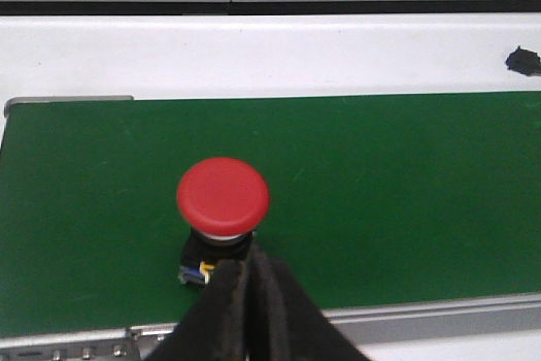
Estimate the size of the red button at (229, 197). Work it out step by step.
Actual span ≈ 4.1 cm
Edge pixels: (177, 197), (269, 197)
Span in pixels = 269 - 177 = 92 px
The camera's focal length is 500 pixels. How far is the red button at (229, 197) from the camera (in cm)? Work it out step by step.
Depth = focal length * actual span / span in pixels = 500 * 4.1 / 92 = 22.3 cm
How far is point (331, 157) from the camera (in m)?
0.317
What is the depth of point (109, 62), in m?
0.438
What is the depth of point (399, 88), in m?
0.452
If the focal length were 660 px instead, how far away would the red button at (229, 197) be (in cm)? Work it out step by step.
Depth = focal length * actual span / span in pixels = 660 * 4.1 / 92 = 29.4 cm
